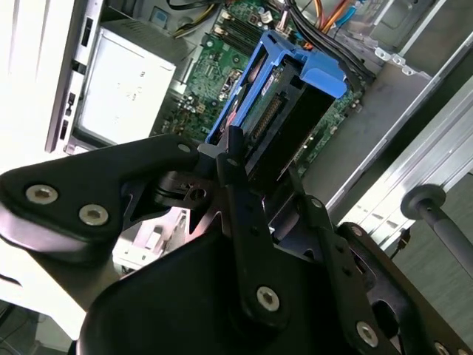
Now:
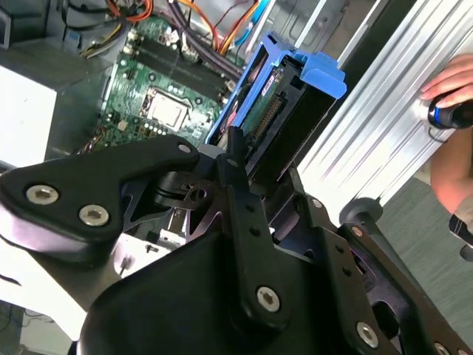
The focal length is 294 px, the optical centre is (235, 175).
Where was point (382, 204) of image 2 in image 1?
[445, 191]
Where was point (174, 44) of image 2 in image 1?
[266, 24]
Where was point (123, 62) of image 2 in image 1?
[209, 43]
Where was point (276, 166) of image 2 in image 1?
moved
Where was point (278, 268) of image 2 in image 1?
on the gripper
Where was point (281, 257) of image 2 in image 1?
on the gripper
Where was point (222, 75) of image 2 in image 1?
hidden
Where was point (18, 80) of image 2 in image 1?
[140, 54]
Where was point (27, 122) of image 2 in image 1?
[139, 97]
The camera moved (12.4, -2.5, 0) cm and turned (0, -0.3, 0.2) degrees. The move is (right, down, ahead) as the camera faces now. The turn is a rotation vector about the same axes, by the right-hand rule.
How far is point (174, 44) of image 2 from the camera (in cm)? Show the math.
In image 1: (266, 24)
Lens distortion: small
With the camera's turn undone = (266, 24) rotated by (0, 0.3, -0.2) degrees = (267, 24)
Disparity in x = 267 − 174 = 93 px
Pixels from centre = 267 − 235 = 32 px
Depth = (focal length × move right − pixels from centre × move ahead) ÷ disparity = (294 × 12.4 − 32 × 0) ÷ 93 = (3645.6 − 0) ÷ 93 = 3645.6 ÷ 93 = 39.2 cm
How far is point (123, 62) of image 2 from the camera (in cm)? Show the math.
In image 1: (209, 43)
Lens distortion: small
With the camera's turn undone = (209, 43) rotated by (0, 0.3, -0.2) degrees = (210, 43)
Disparity in x = 210 − 123 = 87 px
Pixels from centre = 210 − 235 = -25 px
Depth = (focal length × move right − pixels from centre × move ahead) ÷ disparity = (294 × 12.4 − (-25) × 0) ÷ 87 = (3645.6 − 0) ÷ 87 = 3645.6 ÷ 87 = 41.9 cm
